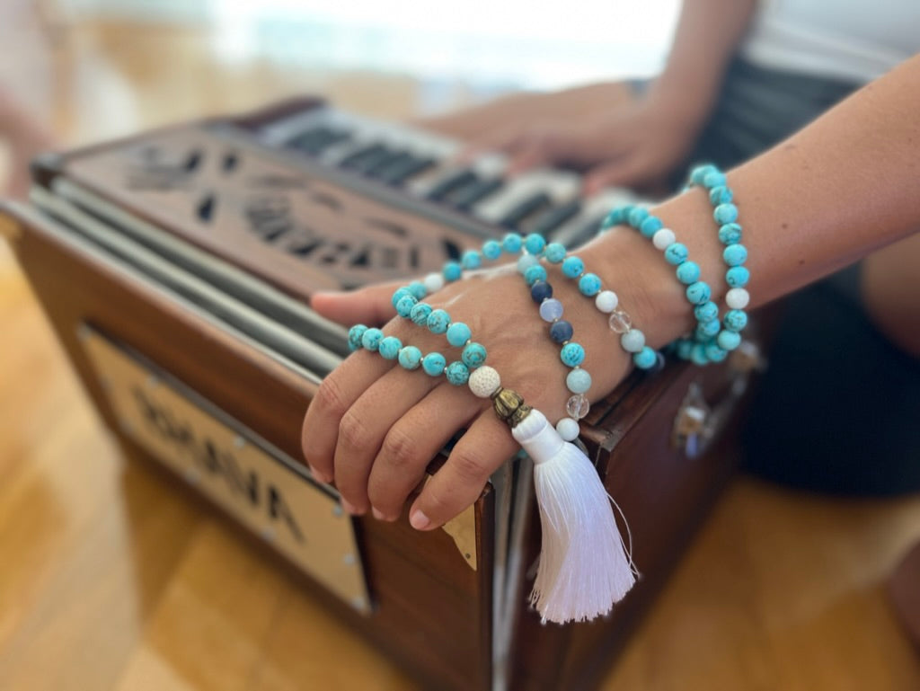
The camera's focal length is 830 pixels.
For my lab report, what is the width of the black key @ (406, 170) in cm? Use a full sentence.
The width across the black key @ (406, 170) works out to 1.1cm.
how long is the thing, the white tassel
Give it in cm. Use a full sentence.
The true length of the white tassel, not its pixel size, is 7.9cm.
dist the black key @ (406, 170) to the white tassel @ (572, 530) in cm? Use a full sentence.
The Euclidean distance from the black key @ (406, 170) to the white tassel @ (572, 530) measures 35.1cm.
